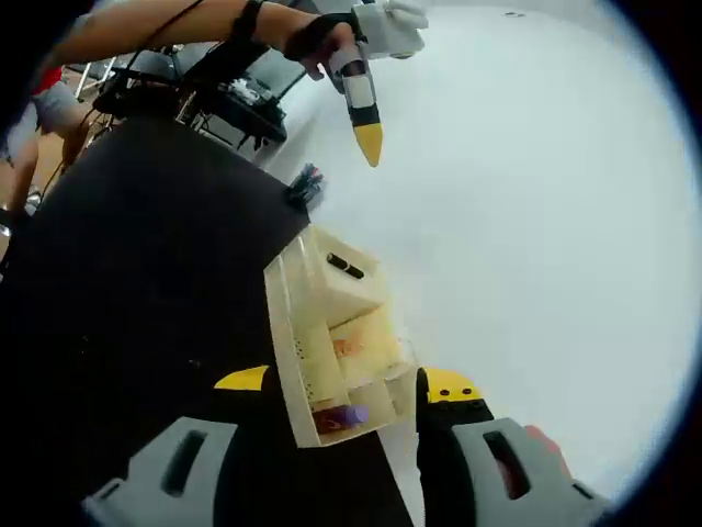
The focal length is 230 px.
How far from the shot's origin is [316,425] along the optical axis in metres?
0.279

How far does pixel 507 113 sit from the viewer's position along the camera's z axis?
40.7 centimetres

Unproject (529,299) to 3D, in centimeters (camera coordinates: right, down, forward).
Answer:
(31.3, 6.2, 30.9)

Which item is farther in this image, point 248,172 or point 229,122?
point 229,122

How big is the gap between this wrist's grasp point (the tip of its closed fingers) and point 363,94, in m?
0.213

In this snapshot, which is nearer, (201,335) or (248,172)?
(201,335)

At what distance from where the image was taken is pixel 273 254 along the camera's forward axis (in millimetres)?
516

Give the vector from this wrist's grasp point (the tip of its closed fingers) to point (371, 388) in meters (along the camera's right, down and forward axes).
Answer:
(0.028, 0.156, 0.225)

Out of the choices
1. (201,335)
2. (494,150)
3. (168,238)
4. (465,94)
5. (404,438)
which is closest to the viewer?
(201,335)

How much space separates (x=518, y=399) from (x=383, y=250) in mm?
435

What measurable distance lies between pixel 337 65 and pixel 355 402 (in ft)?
1.523

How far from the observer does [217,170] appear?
20.35 inches

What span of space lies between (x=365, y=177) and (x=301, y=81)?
6.460ft

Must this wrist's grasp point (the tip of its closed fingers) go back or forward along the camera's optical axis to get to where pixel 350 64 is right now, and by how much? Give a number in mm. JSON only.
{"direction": "forward", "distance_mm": 21}

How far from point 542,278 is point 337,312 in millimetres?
375

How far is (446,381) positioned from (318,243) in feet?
1.050

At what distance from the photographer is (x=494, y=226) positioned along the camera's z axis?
0.388m

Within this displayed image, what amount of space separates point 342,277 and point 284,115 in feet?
4.358

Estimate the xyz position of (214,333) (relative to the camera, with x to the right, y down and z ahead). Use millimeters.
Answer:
(-194, 102, 287)

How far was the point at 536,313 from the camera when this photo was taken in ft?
0.958

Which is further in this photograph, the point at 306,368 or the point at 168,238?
the point at 306,368

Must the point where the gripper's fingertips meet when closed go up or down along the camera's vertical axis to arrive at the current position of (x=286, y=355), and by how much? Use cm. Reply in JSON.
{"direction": "down", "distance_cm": 8.8}

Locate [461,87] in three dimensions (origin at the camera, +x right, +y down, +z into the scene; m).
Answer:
(0.368, -0.573, 0.528)

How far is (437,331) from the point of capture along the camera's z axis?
1.331 ft

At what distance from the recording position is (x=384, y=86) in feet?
2.607

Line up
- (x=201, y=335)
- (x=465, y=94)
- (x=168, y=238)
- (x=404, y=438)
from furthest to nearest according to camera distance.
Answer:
(x=465, y=94), (x=404, y=438), (x=168, y=238), (x=201, y=335)

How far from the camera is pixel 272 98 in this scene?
1.105 meters
